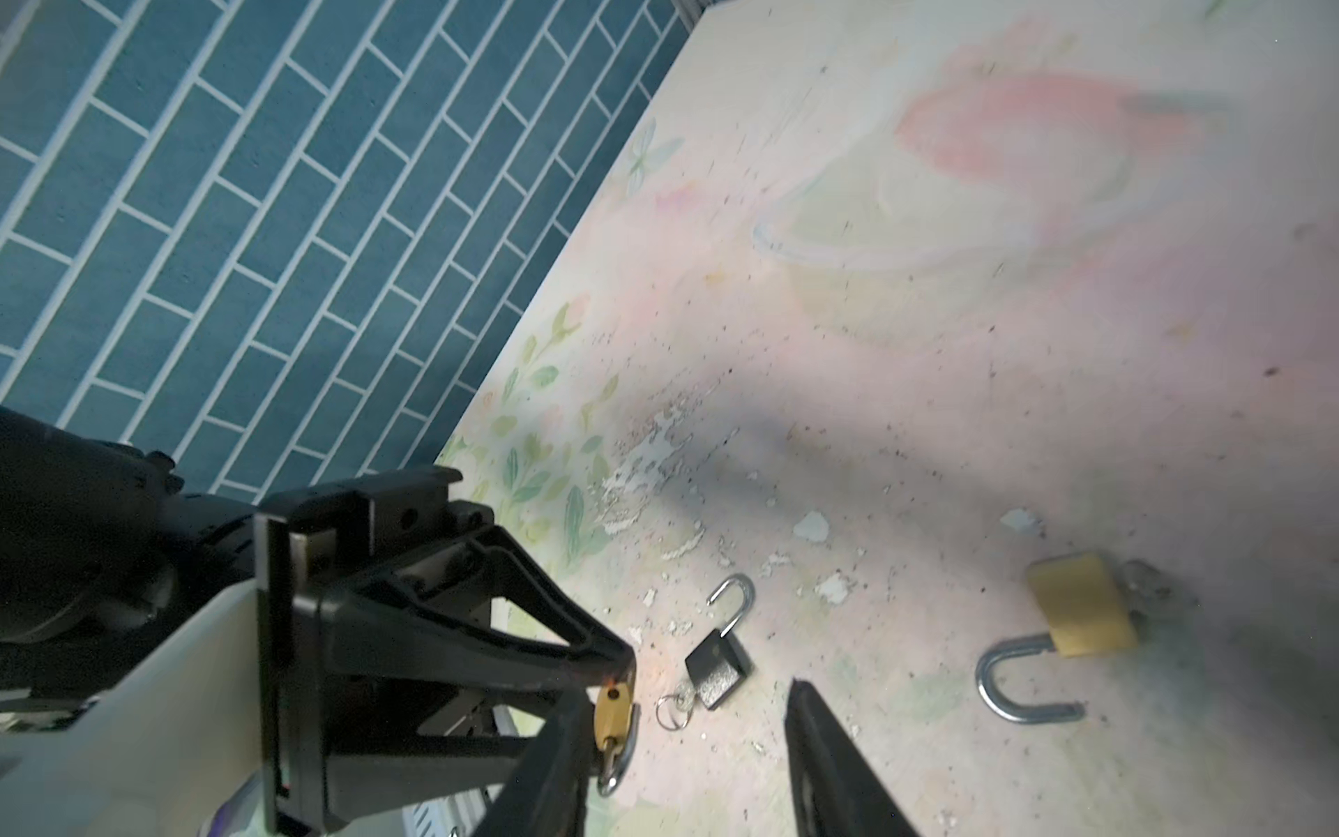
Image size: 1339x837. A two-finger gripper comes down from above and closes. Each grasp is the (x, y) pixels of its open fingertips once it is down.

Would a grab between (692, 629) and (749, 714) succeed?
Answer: Yes

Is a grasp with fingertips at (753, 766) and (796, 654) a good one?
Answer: No

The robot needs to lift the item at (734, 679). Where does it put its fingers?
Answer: [[690, 698], [748, 637]]

